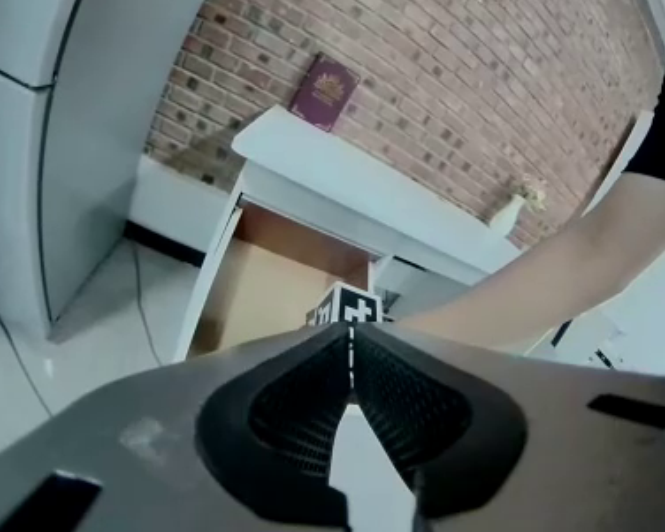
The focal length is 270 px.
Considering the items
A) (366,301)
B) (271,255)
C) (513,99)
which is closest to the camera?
(366,301)

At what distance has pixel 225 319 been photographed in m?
0.460

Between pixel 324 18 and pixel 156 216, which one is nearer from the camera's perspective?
pixel 324 18

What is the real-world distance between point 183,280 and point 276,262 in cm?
63.7

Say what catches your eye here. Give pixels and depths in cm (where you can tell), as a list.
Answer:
- brick wall [481, 27]: 61.8 cm
- dark red book [326, 94]: 70.7 cm
- tall grey cabinet [73, 7]

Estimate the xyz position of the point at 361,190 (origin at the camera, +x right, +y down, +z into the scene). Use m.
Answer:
(0.055, -0.142, 0.486)

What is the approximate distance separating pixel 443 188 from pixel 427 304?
1.607ft

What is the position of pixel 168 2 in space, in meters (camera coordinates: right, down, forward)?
(-0.382, -0.547, 0.350)

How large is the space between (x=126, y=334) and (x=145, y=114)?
26.28 inches

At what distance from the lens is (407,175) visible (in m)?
0.973

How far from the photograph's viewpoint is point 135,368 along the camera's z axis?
69.6 centimetres

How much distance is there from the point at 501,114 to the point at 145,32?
1.217m

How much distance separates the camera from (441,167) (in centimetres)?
96.6

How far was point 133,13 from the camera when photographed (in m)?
0.286

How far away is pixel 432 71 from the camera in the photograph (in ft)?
2.370

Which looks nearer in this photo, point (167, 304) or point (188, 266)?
point (167, 304)

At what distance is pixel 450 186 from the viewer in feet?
3.378

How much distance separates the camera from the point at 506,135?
2.961ft
